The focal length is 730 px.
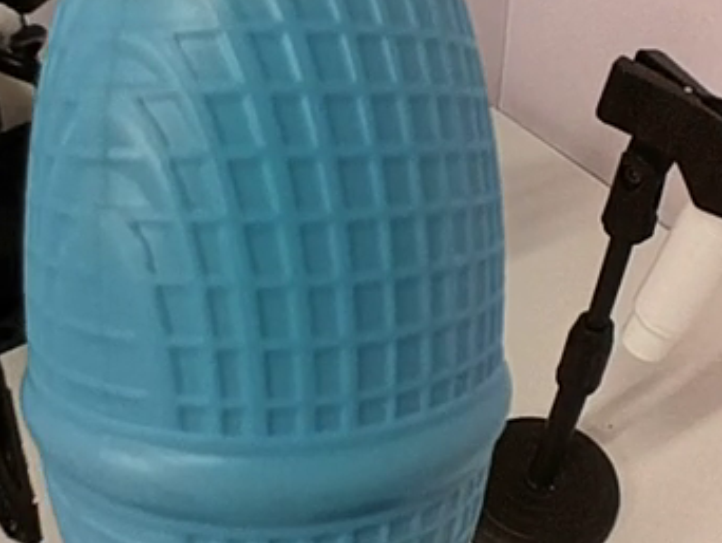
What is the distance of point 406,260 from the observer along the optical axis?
51 mm

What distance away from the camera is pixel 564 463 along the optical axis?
0.44m

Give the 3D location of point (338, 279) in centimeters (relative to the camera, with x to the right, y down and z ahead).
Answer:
(-0.1, 0.1, 4.8)

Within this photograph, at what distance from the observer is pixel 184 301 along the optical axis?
46 mm

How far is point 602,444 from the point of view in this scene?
1.548ft

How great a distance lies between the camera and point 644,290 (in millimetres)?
304

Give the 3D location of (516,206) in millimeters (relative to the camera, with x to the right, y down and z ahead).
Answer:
(151, -62, 695)

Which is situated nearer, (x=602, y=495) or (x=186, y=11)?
(x=186, y=11)

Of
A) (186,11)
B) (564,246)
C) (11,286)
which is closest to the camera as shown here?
(186,11)

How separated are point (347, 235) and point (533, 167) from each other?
28.96 inches

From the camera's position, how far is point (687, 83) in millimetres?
265

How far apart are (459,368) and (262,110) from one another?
25 millimetres

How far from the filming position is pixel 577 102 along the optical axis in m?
0.77

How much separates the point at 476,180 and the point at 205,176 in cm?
2.2

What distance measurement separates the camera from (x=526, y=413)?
0.49 m

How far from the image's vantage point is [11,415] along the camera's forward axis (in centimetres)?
19.3

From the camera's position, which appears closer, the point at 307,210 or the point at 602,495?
the point at 307,210

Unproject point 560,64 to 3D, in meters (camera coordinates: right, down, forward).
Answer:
(0.226, -0.226, 0.769)

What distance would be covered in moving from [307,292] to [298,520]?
0.02m

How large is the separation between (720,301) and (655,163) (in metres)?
0.37

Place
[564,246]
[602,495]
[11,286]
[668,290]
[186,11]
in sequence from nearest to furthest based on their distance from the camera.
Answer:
1. [186,11]
2. [11,286]
3. [668,290]
4. [602,495]
5. [564,246]
